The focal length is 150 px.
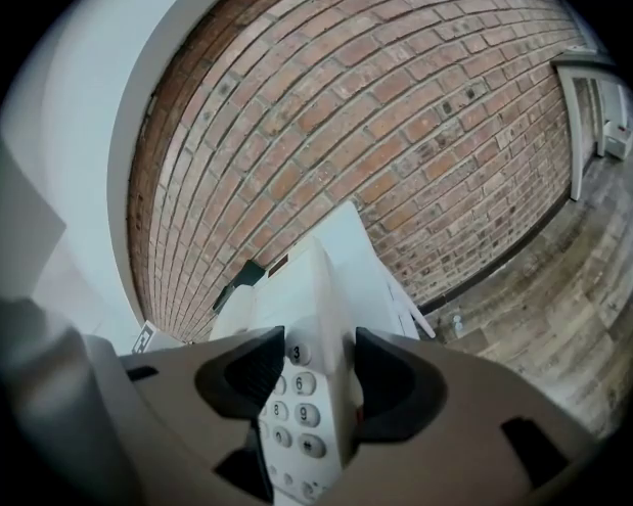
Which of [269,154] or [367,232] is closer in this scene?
[269,154]

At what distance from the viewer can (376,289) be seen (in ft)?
0.608

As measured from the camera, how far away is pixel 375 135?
0.307 m

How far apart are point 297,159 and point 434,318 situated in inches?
35.81

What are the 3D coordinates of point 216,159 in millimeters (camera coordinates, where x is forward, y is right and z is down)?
(356, -285, -265)

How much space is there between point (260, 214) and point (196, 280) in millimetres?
560

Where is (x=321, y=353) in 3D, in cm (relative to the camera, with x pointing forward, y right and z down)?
(8.3, 0.3, 6.0)

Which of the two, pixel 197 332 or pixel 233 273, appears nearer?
pixel 233 273

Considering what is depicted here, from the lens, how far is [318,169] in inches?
14.43

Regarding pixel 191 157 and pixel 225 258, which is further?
pixel 225 258

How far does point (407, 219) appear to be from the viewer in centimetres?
42.6

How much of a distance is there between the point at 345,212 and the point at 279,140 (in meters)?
0.245

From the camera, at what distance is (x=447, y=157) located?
307mm

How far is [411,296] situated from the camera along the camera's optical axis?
25.14 inches

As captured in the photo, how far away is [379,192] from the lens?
0.389 m

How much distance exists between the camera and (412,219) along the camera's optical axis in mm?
424

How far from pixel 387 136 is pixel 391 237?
293mm
